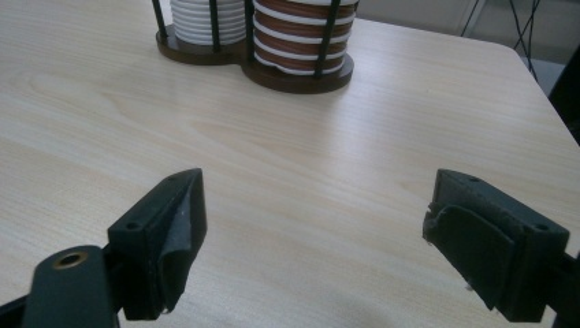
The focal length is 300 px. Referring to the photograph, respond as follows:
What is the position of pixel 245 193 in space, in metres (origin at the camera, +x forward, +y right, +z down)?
(0.165, -0.024, 0.016)

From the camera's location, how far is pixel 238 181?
0.565 ft

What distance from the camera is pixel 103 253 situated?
0.200 ft

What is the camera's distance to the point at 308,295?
4.91 inches

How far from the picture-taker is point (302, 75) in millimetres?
252

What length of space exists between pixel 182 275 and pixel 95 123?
0.180m

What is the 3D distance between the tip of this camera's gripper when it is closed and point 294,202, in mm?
53

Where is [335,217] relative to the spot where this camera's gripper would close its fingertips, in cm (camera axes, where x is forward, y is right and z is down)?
(4.5, 1.6, 2.2)

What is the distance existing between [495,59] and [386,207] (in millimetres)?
312

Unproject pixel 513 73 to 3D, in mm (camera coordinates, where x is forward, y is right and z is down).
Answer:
(327, 249, -101)

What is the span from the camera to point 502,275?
2.62 inches

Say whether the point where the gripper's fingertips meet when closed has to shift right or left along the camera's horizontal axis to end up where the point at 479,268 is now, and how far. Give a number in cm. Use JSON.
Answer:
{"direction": "right", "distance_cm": 3.9}

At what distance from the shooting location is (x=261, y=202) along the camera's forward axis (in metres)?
0.161

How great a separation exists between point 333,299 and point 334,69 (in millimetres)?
198

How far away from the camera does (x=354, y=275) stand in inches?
5.24

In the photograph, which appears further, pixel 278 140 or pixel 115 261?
pixel 278 140

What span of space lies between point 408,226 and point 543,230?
0.319 feet

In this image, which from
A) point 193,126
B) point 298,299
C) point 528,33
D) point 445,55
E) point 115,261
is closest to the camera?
point 115,261

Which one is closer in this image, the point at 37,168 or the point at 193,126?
the point at 37,168

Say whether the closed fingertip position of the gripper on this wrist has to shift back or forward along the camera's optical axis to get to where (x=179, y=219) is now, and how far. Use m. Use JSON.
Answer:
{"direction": "back", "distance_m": 0.037}

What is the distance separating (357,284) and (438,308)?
3.4cm

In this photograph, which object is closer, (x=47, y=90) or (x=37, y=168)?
(x=37, y=168)

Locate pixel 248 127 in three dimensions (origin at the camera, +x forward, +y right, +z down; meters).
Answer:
(0.213, -0.029, -0.026)

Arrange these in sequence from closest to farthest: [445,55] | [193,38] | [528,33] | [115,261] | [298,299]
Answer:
[115,261], [298,299], [193,38], [445,55], [528,33]

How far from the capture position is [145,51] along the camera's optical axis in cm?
30.1

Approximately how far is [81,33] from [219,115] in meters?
0.231

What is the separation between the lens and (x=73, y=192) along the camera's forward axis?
15.8 centimetres
